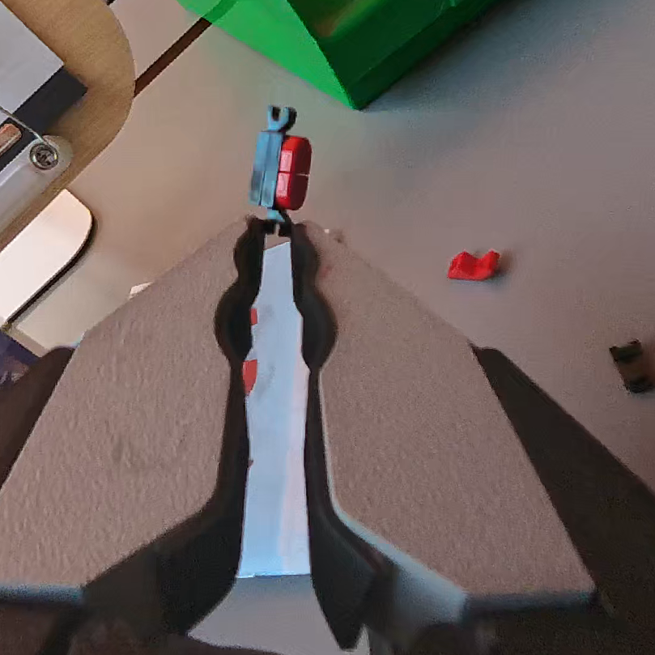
The point at (x=40, y=31) lies at roughly 276 mm from the camera.
The point at (x=529, y=1) lies at roughly 307 mm from the camera.
The point at (x=291, y=348) lies at roughly 243 mm from the camera.
The point at (x=272, y=415) lies at roughly 228 mm from the camera.
The point at (x=167, y=346) lies at roughly 94 mm from the camera.
The point at (x=568, y=167) lies at roughly 242 mm from the camera.
By my estimate, the point at (x=48, y=603) is 63 mm from the camera.
